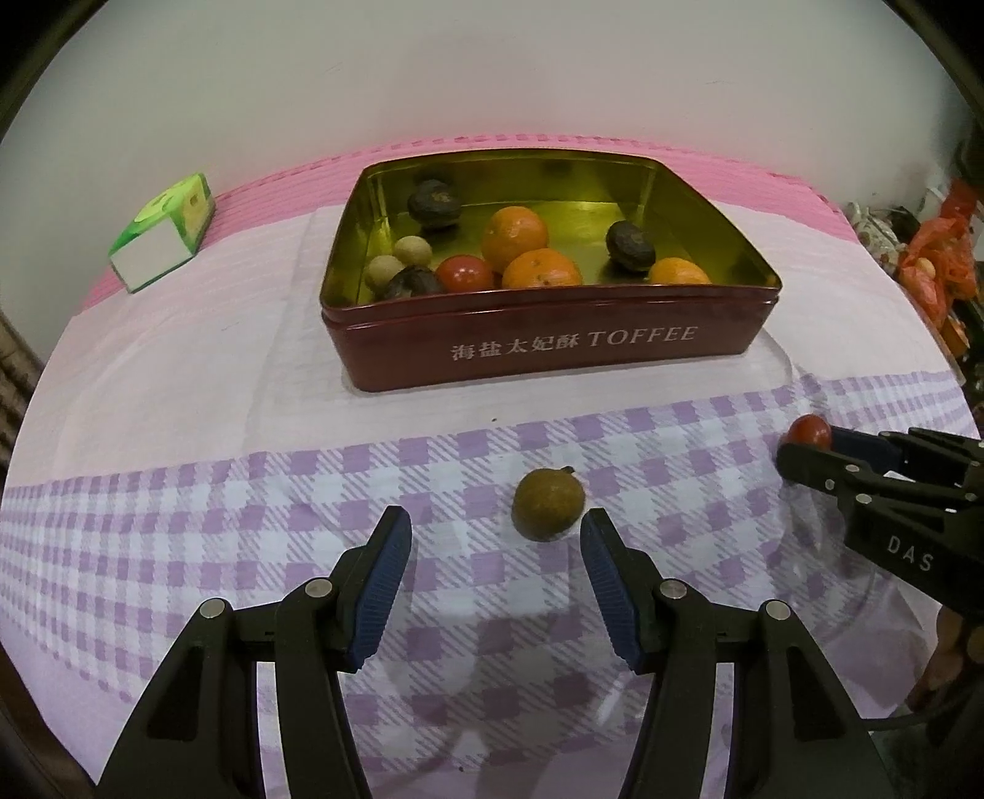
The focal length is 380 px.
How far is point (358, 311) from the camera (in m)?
0.135
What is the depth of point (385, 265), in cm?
19.3
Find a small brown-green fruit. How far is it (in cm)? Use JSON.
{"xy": [547, 504], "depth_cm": 12.6}
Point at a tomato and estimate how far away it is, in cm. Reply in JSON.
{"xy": [810, 431], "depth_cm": 13.8}
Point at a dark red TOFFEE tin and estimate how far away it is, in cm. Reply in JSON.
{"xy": [553, 351], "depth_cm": 16.9}
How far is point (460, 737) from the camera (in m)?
0.098
